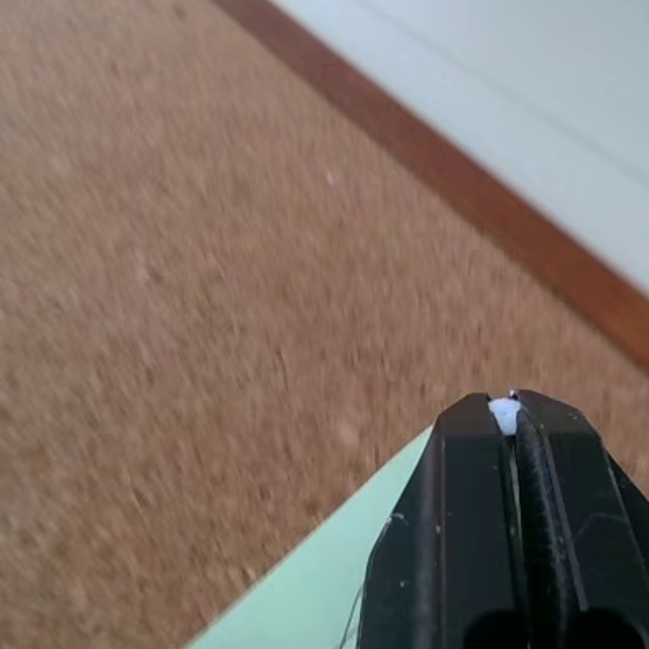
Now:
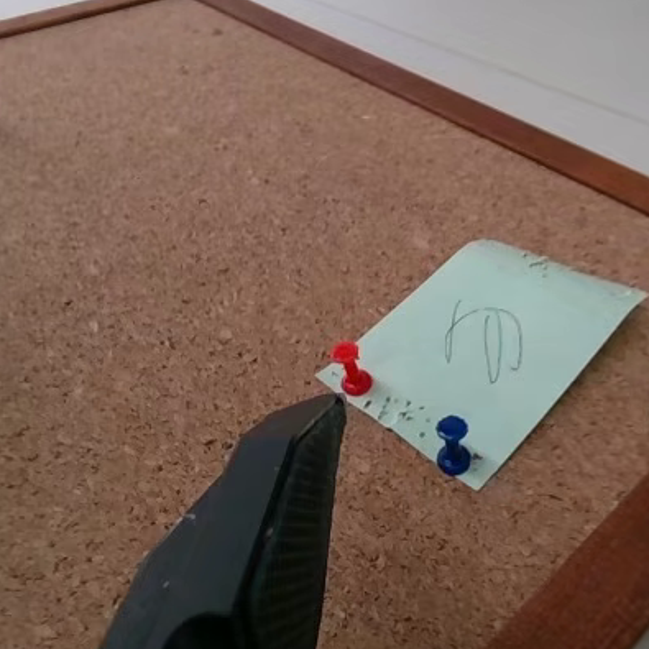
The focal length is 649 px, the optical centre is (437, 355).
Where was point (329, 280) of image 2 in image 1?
[187, 495]
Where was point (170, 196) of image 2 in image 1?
[12, 286]
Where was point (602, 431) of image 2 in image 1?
out of view
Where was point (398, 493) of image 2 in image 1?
out of view
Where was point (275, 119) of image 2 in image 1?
[206, 164]
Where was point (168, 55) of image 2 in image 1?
[104, 40]
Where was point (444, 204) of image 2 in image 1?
[402, 358]
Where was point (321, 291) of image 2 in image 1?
[167, 519]
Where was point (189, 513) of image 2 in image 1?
on the gripper
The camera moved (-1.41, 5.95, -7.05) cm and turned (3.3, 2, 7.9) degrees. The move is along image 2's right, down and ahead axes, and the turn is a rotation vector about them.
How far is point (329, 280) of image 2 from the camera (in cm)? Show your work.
Match in image 1: (187, 495)
Lens distortion: small
Without the rotation = (187, 495) rotated by (-3.3, -2, -7.9) degrees = (181, 573)
Parallax in y = 573 − 280 = 293 px
Pixels from centre = 573 − 355 = 218 px
Depth = (focal length × move down − pixels from centre × move ahead) / parallax = (649 × 5.95 − 218 × (-7.05)) / 293 = (3861.55 − (-1536.9)) / 293 = 5398.45 / 293 = 18.4 cm
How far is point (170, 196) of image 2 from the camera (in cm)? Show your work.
Match in image 1: (12, 286)
Lens distortion: small
Without the rotation = (12, 286) rotated by (-3.3, -2, -7.9) degrees = (-23, 384)
Parallax in x = -23 − 170 = -193 px
Pixels from centre = -23 − 437 = -460 px
Depth = (focal length × move right − pixels from centre × move ahead) / parallax = (649 × (-1.41) − (-460) × (-7.05)) / (-193) = (-915.09 − 3243) / (-193) = -4158.09 / (-193) = 21.5 cm
